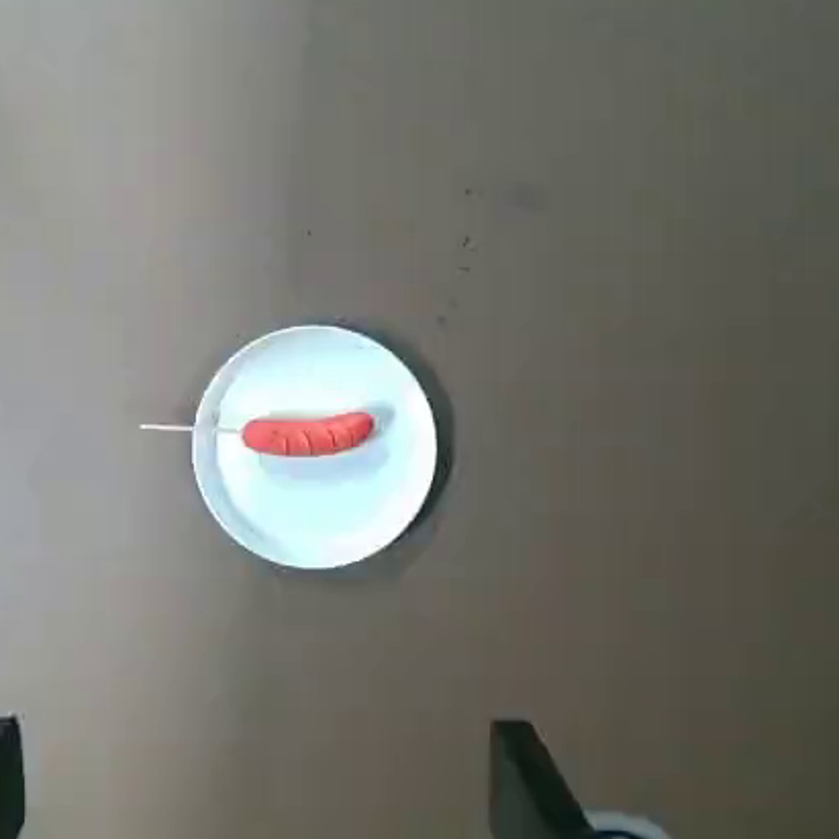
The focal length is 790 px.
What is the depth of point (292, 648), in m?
0.631
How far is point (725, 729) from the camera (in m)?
0.622
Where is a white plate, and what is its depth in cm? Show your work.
Pixel: (309, 513)
Edges: (192, 448), (435, 448)
Apparent span = 435 - 192 = 243 px
Real span ≈ 18.5 cm
Distance from the camera = focal length × real span / apparent span = 790 × 18.5 / 243 = 60.1 cm
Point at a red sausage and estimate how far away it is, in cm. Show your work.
Pixel: (286, 437)
Edges: (243, 441), (372, 432)
Apparent span = √((372 - 243)² + (441 - 432)²) = 129 px
Real span ≈ 9.5 cm
Distance from the camera = focal length × real span / apparent span = 790 × 9.5 / 129 = 58.2 cm
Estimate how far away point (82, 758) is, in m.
0.647
